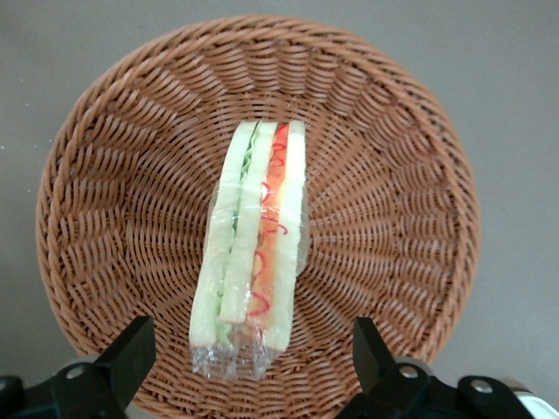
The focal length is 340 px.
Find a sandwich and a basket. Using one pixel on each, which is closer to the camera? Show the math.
Sandwich: pixel (252, 257), depth ≈ 17.1 cm
Basket: pixel (113, 192), depth ≈ 24.7 cm
Compare the depths: 17.1 < 24.7
Closer: sandwich
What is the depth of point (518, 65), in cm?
26.3
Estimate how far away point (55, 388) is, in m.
0.098
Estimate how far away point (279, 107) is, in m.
0.250
